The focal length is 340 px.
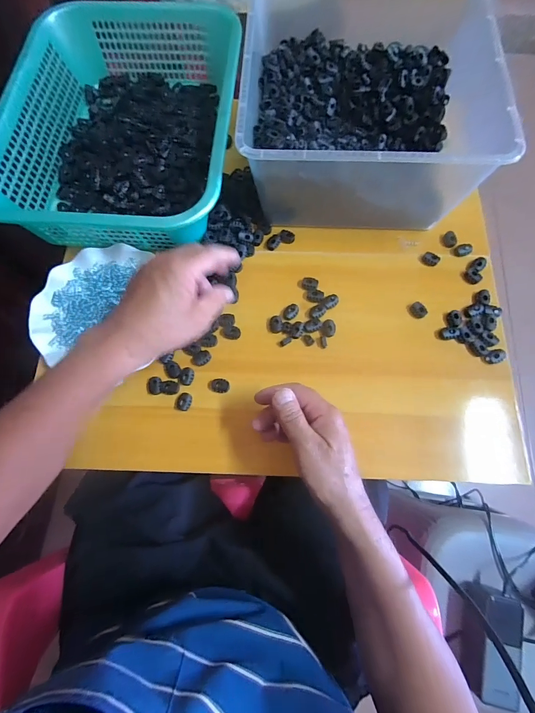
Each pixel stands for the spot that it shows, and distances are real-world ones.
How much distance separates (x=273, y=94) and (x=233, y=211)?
0.17m

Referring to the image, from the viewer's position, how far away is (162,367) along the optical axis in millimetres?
432

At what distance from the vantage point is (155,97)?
0.54m

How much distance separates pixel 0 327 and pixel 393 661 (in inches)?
28.10

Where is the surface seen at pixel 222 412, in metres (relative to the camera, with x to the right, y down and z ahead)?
(-0.054, 0.068, 0.412)

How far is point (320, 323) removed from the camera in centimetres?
43.8

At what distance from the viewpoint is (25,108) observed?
466mm

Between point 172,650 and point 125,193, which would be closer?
point 172,650

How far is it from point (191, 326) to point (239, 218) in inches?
9.18

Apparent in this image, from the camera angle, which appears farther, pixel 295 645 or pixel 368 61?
pixel 368 61

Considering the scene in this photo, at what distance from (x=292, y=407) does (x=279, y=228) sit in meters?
0.28

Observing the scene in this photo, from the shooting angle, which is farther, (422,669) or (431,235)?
(431,235)

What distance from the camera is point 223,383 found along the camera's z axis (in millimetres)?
418

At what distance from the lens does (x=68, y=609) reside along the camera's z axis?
1.375 ft

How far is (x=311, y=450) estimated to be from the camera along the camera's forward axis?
29.5 cm

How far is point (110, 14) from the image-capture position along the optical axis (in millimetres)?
516

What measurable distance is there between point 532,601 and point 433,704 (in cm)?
37.4

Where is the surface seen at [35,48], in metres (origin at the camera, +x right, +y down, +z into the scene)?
(-0.328, -0.435, 0.480)

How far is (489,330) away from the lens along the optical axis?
16.85 inches

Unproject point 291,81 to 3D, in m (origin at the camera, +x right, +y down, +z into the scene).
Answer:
(0.034, -0.388, 0.479)

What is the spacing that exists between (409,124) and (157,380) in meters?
0.51

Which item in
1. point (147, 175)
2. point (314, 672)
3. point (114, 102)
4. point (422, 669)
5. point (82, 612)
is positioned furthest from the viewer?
point (114, 102)

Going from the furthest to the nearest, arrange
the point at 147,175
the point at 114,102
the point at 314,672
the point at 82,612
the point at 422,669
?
1. the point at 114,102
2. the point at 147,175
3. the point at 82,612
4. the point at 314,672
5. the point at 422,669
